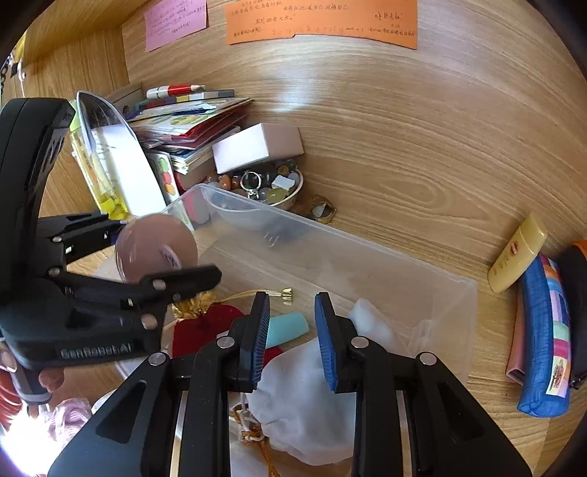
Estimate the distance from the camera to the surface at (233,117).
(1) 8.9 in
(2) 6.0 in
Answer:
(1)
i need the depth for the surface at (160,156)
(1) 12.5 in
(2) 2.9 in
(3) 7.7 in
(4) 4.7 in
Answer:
(3)
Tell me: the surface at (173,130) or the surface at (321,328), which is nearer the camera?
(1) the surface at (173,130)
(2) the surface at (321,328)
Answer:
(2)
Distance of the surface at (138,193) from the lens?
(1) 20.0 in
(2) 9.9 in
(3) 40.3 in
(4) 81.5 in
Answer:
(2)
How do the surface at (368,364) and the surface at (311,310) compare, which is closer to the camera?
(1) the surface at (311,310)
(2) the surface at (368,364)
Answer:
(2)
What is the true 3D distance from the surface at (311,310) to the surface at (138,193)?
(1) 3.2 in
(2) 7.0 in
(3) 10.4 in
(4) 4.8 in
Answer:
(3)
